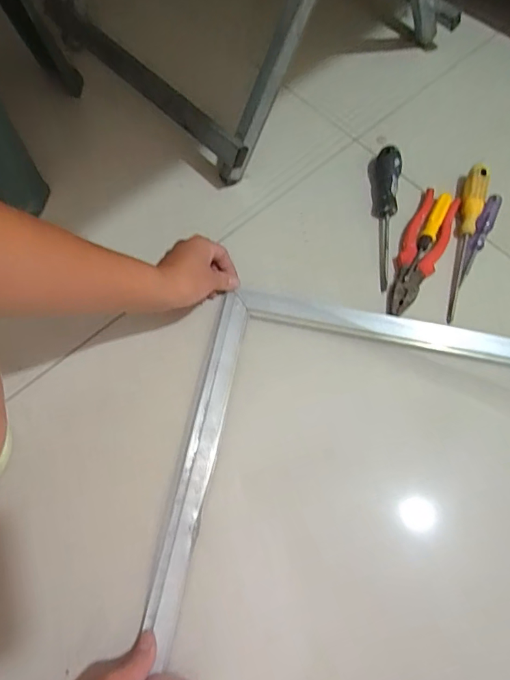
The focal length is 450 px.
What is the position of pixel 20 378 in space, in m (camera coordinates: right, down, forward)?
(-0.257, 0.042, 0.490)

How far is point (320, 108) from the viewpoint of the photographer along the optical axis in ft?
2.15

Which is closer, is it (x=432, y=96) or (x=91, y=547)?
(x=91, y=547)

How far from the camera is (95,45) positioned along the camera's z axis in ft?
2.08

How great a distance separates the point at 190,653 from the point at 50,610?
0.13 m

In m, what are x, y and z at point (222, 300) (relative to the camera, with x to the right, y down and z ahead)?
(-0.038, -0.047, 0.530)

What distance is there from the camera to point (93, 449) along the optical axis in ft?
1.52

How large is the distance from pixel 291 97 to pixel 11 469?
613mm

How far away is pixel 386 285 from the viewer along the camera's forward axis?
540 mm

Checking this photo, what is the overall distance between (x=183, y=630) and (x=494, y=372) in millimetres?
417

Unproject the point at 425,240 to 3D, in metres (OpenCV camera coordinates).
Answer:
(0.211, -0.123, 0.555)

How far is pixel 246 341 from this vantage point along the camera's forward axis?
50.8cm

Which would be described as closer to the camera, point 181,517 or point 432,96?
point 181,517

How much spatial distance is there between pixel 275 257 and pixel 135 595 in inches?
15.42

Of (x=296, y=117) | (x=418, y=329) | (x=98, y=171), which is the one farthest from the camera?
(x=98, y=171)

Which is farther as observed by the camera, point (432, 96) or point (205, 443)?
point (432, 96)

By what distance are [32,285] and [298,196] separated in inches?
14.72

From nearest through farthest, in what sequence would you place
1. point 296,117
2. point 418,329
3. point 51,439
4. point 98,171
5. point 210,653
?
point 210,653 → point 51,439 → point 418,329 → point 296,117 → point 98,171

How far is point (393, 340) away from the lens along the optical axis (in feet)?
1.68

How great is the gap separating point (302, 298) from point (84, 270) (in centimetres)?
25.4

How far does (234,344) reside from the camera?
50.6 centimetres

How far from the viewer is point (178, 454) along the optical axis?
1.510 ft

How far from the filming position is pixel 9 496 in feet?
1.44
